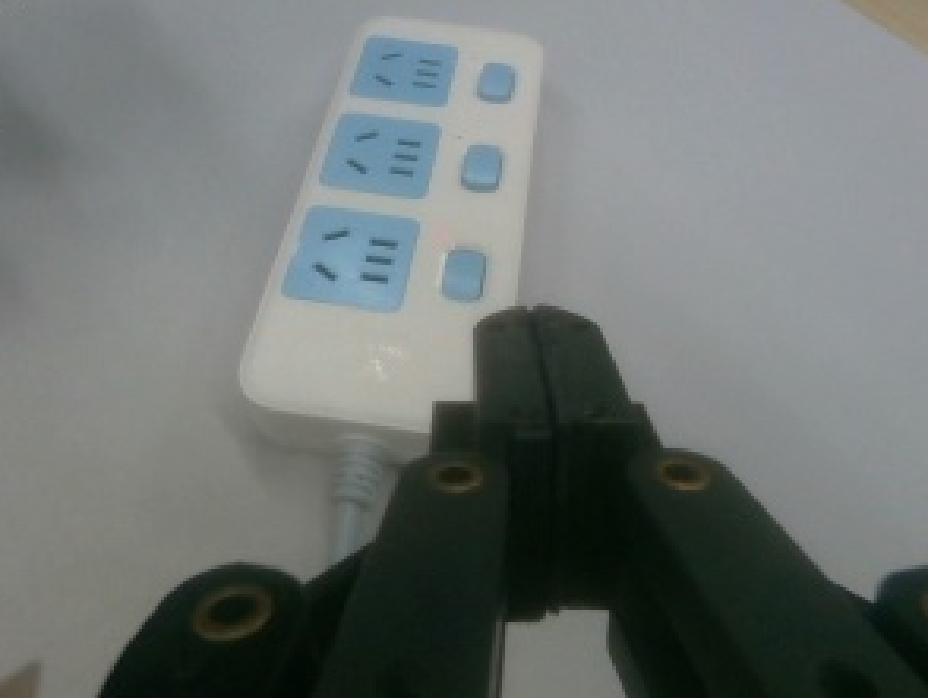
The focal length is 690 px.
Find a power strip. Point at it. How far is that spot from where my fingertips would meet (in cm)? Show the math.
Where the fingertips would meet: at (523, 371), depth ≈ 11.2 cm
Power strip: at (399, 260), depth ≈ 19.9 cm
Forward = object depth - fingertip depth = 19.9 - 11.2 = 8.7 cm
Right of the fingertips ≈ -2.9 cm
Down from the fingertips ≈ -2.6 cm
Straight-line distance = √(forward² + right² + down²) = √(8.7² + (-2.9)² + (-2.6)²) = 9.5 cm
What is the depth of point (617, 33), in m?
0.307
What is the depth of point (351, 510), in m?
0.172
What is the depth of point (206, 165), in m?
0.250
